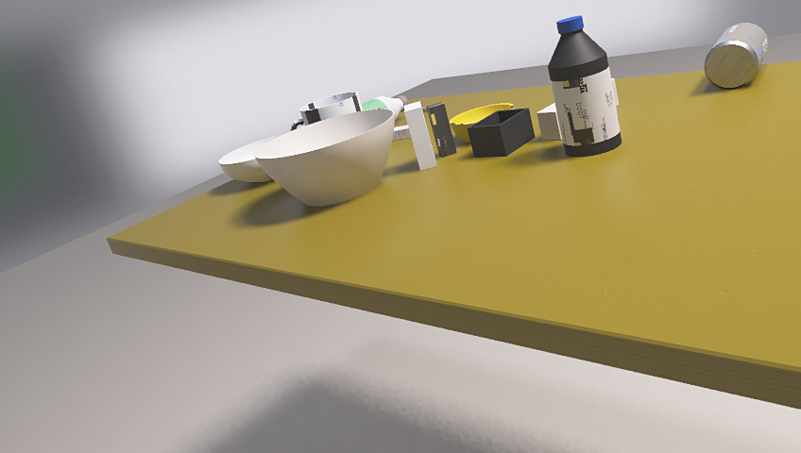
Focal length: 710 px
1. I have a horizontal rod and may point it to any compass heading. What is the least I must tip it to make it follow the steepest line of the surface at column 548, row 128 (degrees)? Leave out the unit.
90
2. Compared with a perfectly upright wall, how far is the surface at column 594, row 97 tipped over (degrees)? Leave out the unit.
0
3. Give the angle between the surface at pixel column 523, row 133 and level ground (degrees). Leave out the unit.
90
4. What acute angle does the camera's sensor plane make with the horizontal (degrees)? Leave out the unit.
71
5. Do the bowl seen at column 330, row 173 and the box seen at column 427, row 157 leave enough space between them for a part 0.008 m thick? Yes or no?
yes
